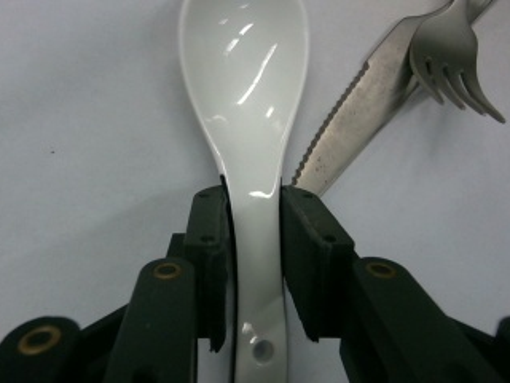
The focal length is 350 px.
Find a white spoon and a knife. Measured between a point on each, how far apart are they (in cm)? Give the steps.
White spoon: at (244, 35), depth ≈ 10.4 cm
Knife: at (383, 85), depth ≈ 12.6 cm
Difference across the image ≈ 5.3 cm
Depth difference = 12.6 - 10.4 = 2.2 cm
Total distance = √(difference across the image² + depth difference²) = √(5.3² + 2.2²) = 5.7 cm
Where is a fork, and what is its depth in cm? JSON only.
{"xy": [443, 43], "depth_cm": 12.3}
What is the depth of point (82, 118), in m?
0.115
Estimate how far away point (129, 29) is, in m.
0.123
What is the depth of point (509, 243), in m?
0.119
